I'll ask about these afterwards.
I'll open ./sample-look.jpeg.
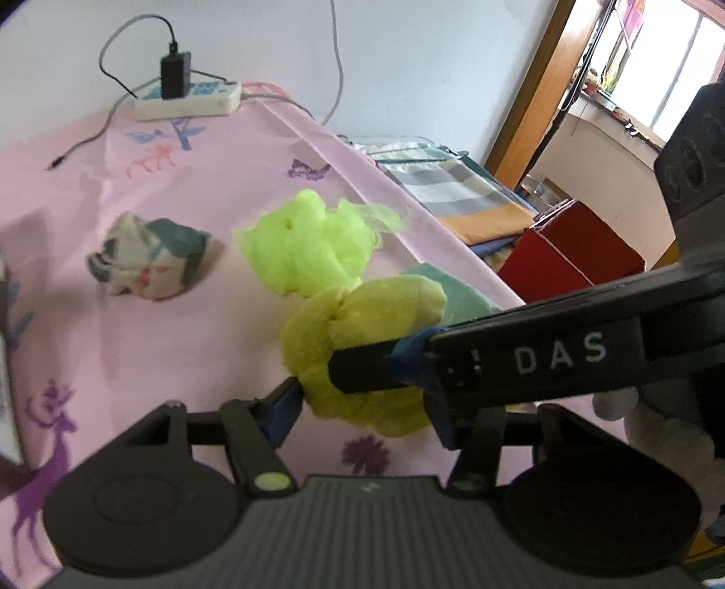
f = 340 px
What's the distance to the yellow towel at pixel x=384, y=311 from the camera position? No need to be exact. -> 14 cm
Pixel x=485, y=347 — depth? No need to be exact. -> 8 cm
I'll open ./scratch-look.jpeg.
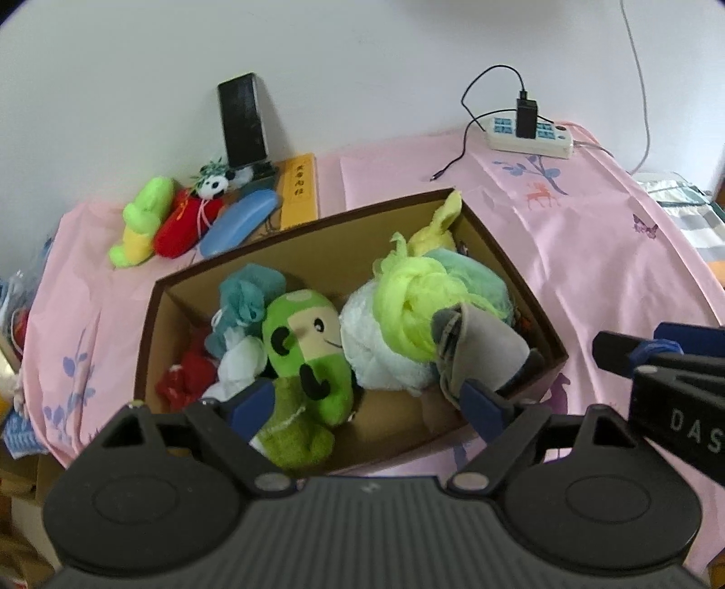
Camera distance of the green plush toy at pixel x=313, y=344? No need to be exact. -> 28 cm
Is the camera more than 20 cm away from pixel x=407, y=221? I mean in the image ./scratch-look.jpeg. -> yes
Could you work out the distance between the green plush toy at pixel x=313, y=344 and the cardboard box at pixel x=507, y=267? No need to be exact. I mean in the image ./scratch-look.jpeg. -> 17 cm
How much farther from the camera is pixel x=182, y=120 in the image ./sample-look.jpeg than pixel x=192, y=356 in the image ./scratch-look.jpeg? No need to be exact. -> 9 cm
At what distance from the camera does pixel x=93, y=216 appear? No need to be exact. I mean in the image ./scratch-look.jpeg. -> 53 cm
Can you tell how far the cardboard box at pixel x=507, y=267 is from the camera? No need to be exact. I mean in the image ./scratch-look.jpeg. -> 25 cm
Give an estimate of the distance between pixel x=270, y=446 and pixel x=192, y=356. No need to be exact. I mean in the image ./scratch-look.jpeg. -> 13 cm
